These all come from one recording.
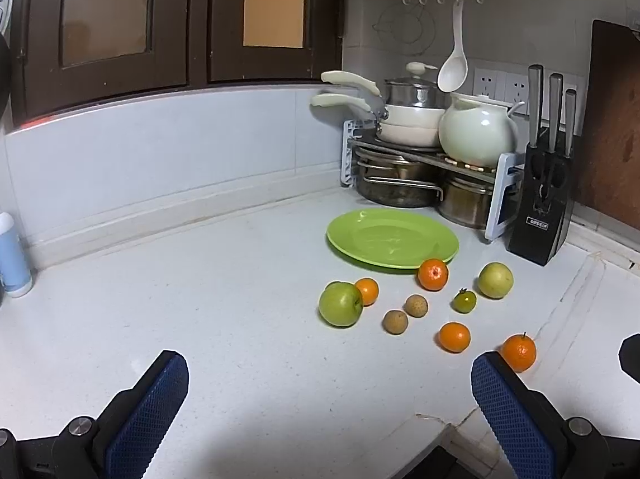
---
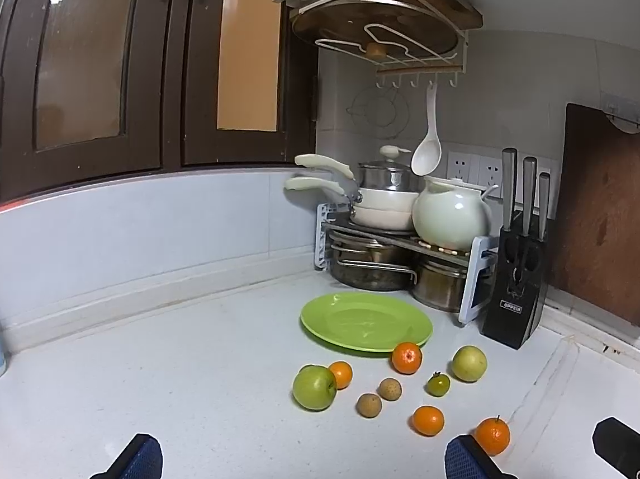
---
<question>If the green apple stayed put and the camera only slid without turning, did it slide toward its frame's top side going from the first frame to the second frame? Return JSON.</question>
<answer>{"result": "yes"}</answer>
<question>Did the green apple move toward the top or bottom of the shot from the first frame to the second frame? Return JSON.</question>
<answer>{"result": "bottom"}</answer>
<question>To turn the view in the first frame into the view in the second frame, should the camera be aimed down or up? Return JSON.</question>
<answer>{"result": "up"}</answer>
